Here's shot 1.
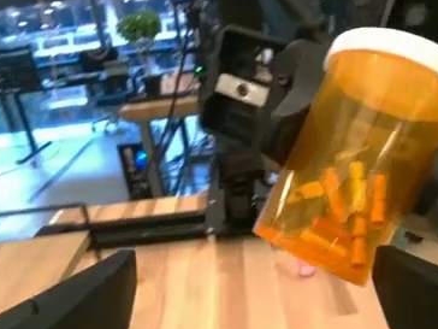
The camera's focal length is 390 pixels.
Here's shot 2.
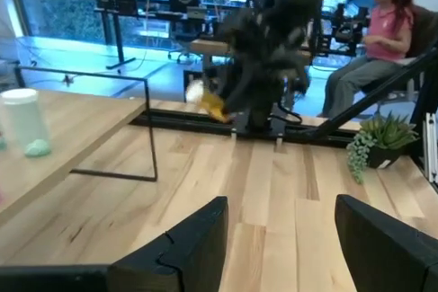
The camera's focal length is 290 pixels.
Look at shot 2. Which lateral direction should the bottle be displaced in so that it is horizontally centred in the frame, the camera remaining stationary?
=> right
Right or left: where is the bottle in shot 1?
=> right
